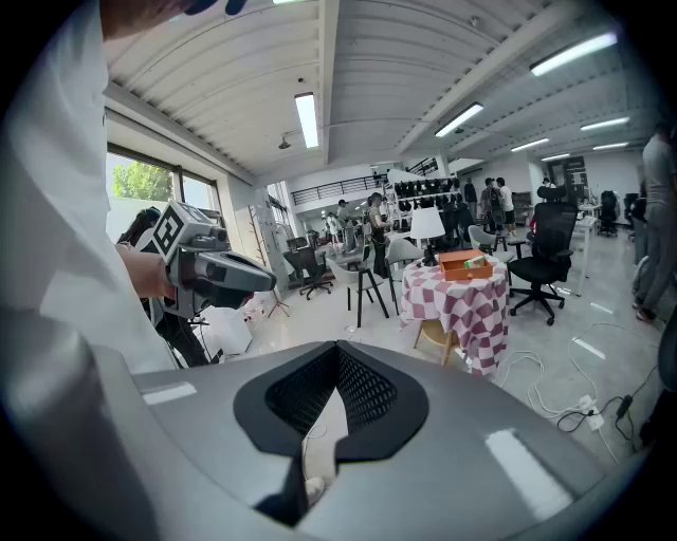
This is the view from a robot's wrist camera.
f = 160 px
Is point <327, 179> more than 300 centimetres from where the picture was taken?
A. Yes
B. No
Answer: A
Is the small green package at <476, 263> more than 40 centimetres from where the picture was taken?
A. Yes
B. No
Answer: A
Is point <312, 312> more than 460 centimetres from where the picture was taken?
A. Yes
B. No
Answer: B
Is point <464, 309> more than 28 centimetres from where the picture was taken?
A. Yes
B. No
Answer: A
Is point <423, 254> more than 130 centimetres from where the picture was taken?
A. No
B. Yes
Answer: B
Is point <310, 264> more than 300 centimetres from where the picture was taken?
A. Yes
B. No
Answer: B
